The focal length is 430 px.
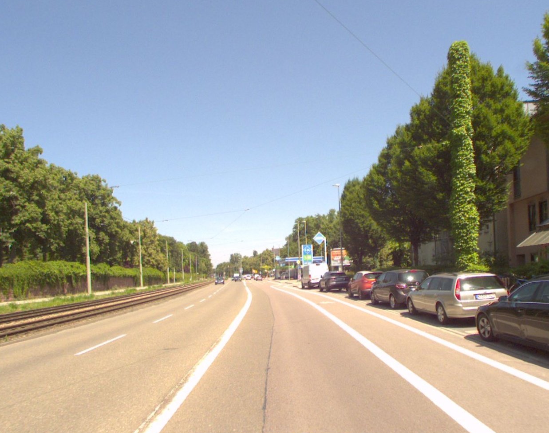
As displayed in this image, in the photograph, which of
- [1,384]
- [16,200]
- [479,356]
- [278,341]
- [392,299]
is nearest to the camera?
[1,384]

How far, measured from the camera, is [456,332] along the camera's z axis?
10928 millimetres

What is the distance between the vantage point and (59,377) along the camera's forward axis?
6502 mm

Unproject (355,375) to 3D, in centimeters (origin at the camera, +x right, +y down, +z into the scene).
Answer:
(121, 234, 617)

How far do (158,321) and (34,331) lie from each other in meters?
3.99

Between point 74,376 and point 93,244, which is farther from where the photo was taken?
point 93,244

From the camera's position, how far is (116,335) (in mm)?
11524

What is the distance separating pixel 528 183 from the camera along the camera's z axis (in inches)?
945

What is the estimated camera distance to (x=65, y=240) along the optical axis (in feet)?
171

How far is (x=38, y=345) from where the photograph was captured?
10.1 m

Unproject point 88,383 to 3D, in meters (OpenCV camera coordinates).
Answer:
(-2.72, 2.41, 6.04)

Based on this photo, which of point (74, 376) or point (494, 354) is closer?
point (74, 376)

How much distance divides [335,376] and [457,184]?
16.2 meters

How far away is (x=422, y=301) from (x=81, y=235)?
47701mm

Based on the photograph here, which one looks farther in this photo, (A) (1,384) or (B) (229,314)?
(B) (229,314)

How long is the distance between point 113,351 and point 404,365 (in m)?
5.81

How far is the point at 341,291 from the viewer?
34841mm

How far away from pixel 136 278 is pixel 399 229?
5401 cm

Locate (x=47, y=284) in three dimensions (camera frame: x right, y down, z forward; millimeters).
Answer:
(-20724, 6198, 38870)

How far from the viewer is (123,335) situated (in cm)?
1144

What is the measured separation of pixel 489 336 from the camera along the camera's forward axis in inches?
366

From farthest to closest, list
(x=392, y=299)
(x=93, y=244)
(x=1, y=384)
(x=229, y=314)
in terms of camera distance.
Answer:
(x=93, y=244)
(x=392, y=299)
(x=229, y=314)
(x=1, y=384)

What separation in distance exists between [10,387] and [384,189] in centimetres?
2484
